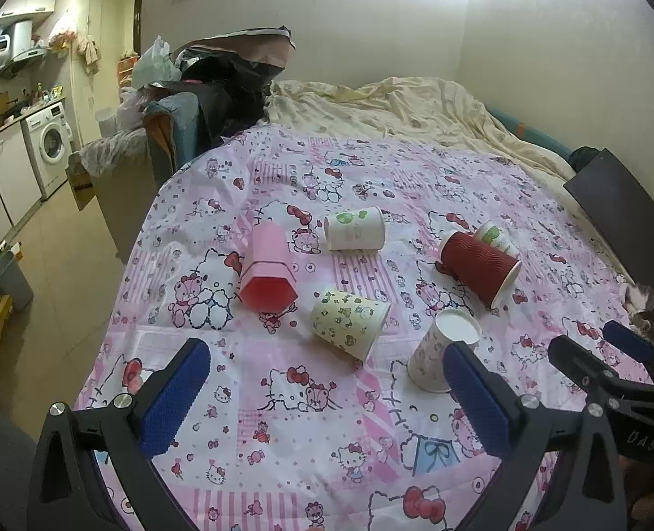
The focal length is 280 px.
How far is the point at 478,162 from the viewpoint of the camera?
0.881 meters

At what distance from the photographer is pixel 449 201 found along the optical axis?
1.934 feet

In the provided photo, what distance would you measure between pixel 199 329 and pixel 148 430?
24.7cm

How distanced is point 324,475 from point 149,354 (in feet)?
0.707

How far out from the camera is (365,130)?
0.986m

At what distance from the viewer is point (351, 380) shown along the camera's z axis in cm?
27.2

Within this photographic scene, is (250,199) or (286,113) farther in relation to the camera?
(286,113)

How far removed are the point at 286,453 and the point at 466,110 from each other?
65.76 inches

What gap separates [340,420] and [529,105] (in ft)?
5.218

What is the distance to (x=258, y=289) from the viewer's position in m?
0.305

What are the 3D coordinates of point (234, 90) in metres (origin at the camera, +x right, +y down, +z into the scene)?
(-0.387, -0.728, 0.937)

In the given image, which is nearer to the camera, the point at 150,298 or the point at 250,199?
the point at 150,298

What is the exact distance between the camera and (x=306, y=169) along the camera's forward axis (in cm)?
61.2

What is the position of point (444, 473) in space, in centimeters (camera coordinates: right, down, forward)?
(11.0, 19.5, 18.7)

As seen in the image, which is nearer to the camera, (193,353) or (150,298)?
(193,353)

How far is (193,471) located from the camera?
6.32 inches

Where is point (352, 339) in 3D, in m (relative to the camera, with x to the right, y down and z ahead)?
(0.025, 0.072, 0.262)

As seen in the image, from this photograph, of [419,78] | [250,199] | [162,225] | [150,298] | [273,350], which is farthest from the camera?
[419,78]

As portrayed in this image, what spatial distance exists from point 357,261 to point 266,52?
1.074 meters

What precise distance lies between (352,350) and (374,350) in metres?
0.056

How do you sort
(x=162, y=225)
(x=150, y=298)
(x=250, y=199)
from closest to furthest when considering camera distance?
1. (x=150, y=298)
2. (x=162, y=225)
3. (x=250, y=199)

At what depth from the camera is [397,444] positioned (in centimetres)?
21.2

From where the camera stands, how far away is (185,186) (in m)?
0.461
